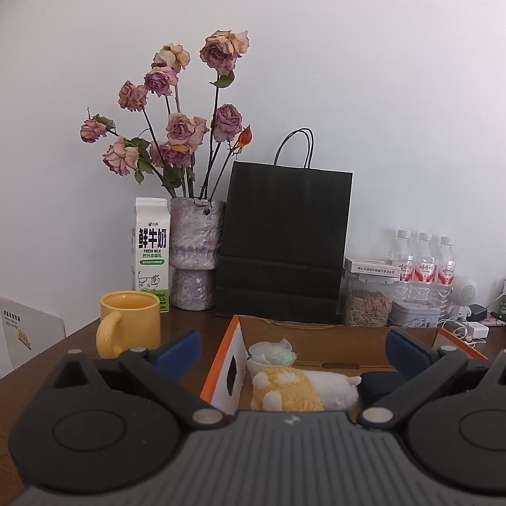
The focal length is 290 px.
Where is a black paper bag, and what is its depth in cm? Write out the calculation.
Pixel: (283, 241)
Edge pixels: (220, 237), (344, 248)
Span in pixels = √((344 - 220)² + (248 - 237)²) = 124 px
Physical span ≈ 25.6 cm
Distance = focal length × physical span / span in pixels = 290 × 25.6 / 124 = 59.9 cm
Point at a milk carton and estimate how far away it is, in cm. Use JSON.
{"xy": [151, 253], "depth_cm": 52.7}
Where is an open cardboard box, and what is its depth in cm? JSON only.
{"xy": [333, 335], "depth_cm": 41.6}
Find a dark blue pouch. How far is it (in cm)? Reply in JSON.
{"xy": [380, 383], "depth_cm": 32.3}
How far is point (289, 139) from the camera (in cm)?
66.0
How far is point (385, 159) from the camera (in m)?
0.679
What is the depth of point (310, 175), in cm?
58.1
